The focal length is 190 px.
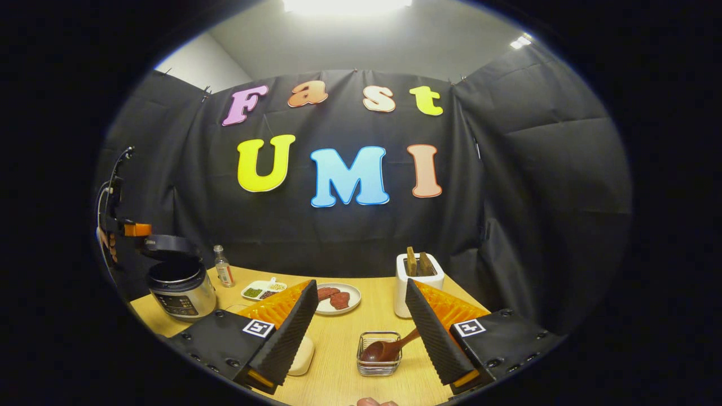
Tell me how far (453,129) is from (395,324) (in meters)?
1.15

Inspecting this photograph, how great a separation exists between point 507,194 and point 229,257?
4.784ft

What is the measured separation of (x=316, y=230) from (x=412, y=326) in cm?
58.9

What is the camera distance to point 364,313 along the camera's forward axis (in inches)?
17.65

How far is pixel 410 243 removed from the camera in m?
0.83

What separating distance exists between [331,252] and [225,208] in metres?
0.60

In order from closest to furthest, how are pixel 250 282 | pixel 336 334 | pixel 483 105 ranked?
pixel 336 334, pixel 250 282, pixel 483 105

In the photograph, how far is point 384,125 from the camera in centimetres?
86.3

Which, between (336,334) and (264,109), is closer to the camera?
(336,334)

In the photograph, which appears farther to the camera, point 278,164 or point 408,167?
point 408,167

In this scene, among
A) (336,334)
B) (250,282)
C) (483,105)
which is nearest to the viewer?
(336,334)

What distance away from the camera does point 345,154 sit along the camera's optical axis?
814mm

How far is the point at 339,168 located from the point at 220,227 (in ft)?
2.33

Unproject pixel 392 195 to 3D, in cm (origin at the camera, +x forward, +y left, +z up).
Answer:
(83.3, -13.7, 6.2)

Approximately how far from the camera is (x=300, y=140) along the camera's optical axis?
30.85 inches

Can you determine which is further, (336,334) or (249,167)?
(249,167)

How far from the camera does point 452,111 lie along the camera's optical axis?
941mm

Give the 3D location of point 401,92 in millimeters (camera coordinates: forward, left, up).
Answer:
(917, -245, 828)

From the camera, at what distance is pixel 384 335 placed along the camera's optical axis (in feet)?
1.10

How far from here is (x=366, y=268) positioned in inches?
31.55

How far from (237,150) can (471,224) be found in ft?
4.30

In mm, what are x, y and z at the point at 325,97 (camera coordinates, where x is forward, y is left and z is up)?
(812, 209, 690)

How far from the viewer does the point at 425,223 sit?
2.796 ft
